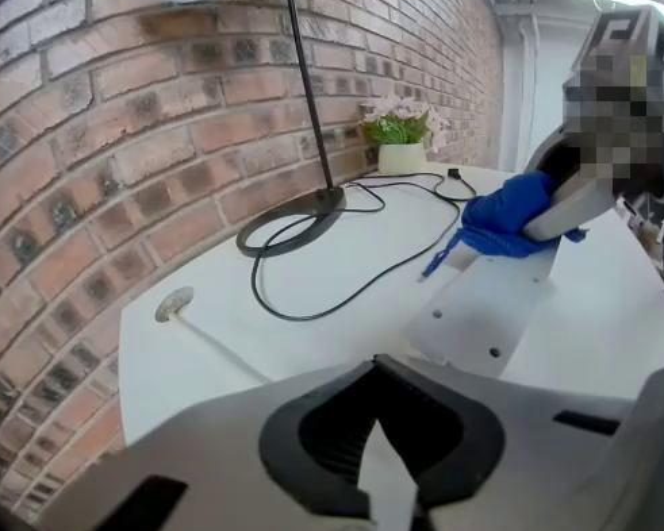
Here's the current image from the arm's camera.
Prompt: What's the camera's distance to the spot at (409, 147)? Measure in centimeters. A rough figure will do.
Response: about 41 cm

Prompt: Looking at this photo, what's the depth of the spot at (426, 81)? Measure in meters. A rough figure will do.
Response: about 0.54 m

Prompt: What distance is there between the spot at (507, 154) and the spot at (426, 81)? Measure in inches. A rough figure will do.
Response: about 105 in

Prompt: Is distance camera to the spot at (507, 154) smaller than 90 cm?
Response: no

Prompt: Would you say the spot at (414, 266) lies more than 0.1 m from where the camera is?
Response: yes

